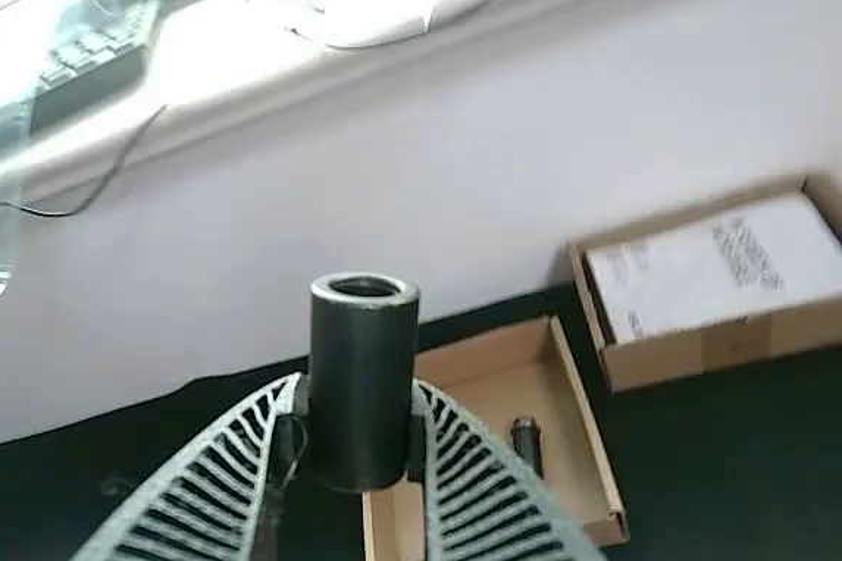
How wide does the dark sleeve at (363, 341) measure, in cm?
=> 2 centimeters
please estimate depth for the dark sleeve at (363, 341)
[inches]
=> 5 inches
